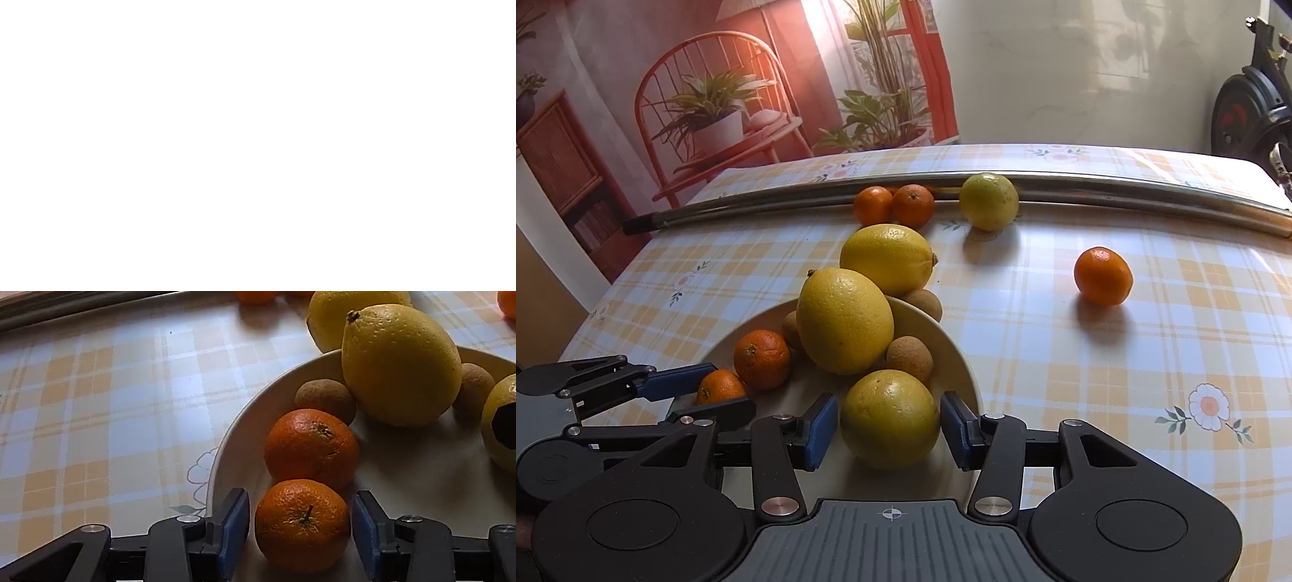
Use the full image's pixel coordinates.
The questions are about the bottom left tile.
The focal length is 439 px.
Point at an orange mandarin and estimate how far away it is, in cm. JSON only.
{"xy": [301, 526], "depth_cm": 14.4}
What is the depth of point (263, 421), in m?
0.200
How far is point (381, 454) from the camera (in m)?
0.207
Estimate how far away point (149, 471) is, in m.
0.205
